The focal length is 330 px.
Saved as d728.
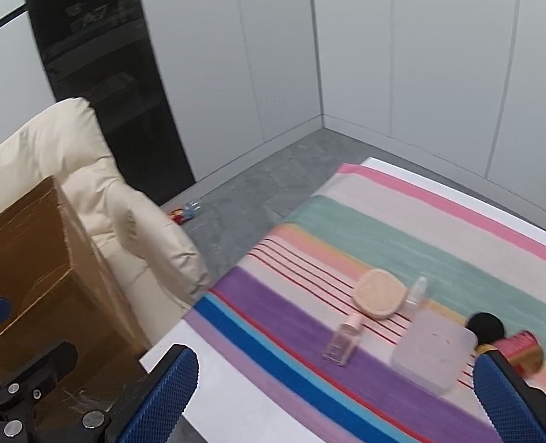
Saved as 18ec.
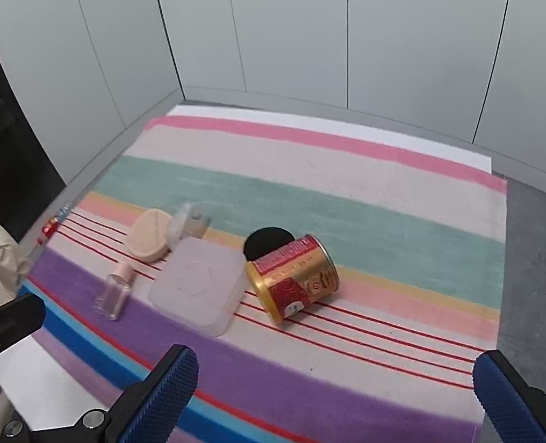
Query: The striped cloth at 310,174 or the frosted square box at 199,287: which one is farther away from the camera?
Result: The striped cloth.
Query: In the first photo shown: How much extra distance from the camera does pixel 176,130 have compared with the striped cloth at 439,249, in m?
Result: 0.80 meters.
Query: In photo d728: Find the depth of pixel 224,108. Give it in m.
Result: 1.31 meters.
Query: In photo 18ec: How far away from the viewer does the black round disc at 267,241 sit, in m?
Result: 0.33 meters.
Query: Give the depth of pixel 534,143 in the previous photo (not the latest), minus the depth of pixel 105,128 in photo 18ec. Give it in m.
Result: -0.46 meters.
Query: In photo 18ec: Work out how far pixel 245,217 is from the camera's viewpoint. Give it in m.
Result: 0.37 meters.
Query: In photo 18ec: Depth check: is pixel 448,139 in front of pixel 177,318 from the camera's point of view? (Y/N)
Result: N.
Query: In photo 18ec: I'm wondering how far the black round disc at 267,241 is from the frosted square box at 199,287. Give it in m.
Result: 0.08 meters.
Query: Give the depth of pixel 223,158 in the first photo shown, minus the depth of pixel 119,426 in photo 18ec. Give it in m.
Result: 1.36 meters.
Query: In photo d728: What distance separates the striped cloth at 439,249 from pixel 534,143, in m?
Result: 0.80 meters.
